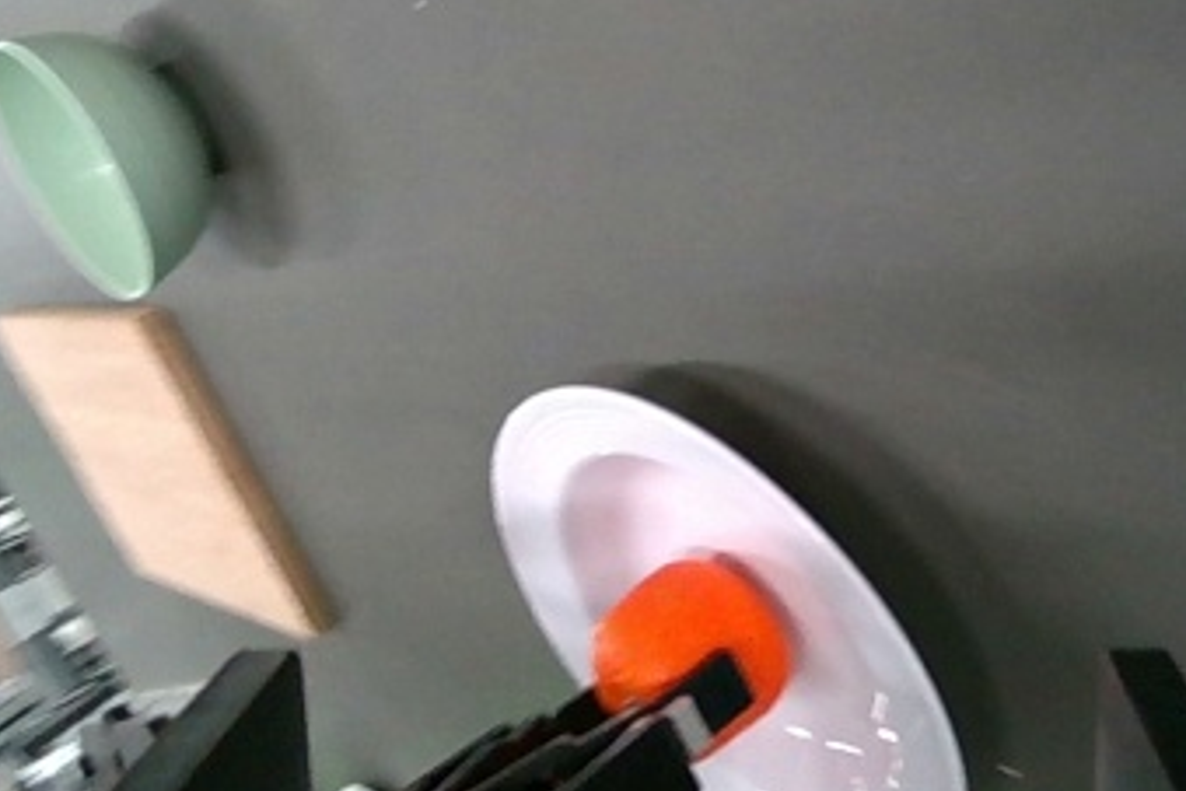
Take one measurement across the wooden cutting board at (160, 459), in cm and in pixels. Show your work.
Physical size ≈ 23.8 cm
Edge pixels: (72, 310), (254, 617)
Size in pixels = √((254 - 72)² + (617 - 310)²) = 357 px
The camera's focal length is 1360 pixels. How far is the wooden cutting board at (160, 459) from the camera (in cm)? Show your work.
Depth = focal length · physical size / size in pixels = 1360 · 23.8 / 357 = 90.7 cm
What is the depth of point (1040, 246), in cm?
34.3
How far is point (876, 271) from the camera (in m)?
0.385
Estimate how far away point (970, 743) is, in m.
0.462
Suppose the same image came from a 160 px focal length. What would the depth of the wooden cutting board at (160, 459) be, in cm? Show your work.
Depth = focal length · physical size / size in pixels = 160 · 23.8 / 357 = 10.7 cm
